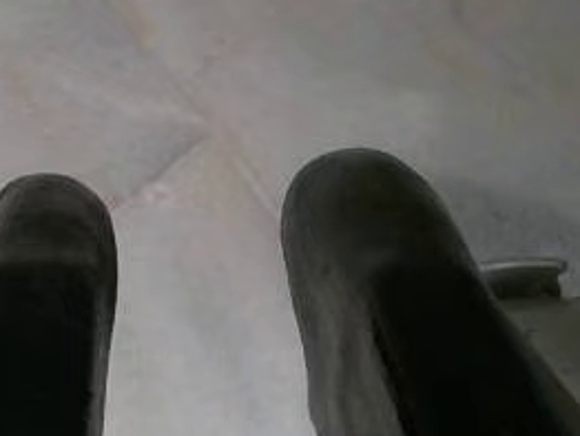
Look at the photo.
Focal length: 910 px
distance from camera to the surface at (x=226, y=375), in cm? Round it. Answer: 67 centimetres.
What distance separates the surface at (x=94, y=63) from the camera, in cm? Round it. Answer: 63 centimetres.
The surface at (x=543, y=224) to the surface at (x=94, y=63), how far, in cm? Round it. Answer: 34 centimetres.
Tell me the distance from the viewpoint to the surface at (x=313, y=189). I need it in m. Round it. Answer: 0.10 metres.
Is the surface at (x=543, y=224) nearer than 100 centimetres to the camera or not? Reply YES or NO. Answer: YES.
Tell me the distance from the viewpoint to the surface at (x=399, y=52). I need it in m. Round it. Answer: 0.65 metres.
